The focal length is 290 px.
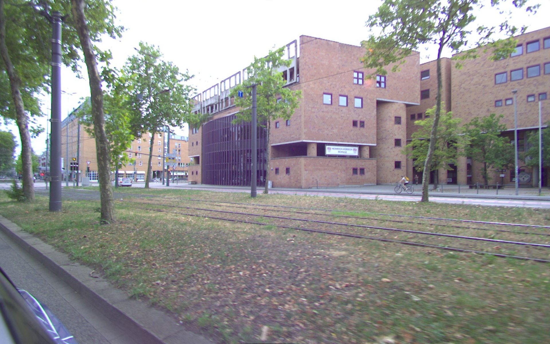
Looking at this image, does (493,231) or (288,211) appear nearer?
(493,231)

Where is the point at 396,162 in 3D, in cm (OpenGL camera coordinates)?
(2086, 130, -4732)

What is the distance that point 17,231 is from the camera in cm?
693

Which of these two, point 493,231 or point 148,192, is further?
point 148,192

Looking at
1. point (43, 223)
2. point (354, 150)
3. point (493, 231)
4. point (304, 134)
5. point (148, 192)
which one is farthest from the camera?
point (354, 150)

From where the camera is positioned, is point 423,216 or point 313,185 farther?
point 313,185

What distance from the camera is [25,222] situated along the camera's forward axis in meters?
7.90

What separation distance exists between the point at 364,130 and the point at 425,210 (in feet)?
104

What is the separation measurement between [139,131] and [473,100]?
157 ft

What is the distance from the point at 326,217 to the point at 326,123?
3024cm

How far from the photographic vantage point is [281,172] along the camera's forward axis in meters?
40.7

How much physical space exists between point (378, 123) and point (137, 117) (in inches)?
1325

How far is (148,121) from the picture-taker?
32.7 metres

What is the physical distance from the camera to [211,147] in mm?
51854

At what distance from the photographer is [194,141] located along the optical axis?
65.5 meters

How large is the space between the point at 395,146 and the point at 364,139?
19.3ft

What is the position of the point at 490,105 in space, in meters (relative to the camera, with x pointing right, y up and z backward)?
(32.19, 9.39, -41.83)

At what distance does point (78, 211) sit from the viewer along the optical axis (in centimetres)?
1068

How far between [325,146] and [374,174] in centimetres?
811

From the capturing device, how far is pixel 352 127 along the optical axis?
132ft

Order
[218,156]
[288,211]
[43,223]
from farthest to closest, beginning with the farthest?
[218,156], [288,211], [43,223]

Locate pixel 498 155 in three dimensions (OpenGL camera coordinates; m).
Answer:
(26.31, 1.78, -33.05)

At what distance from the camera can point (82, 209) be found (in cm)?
1163
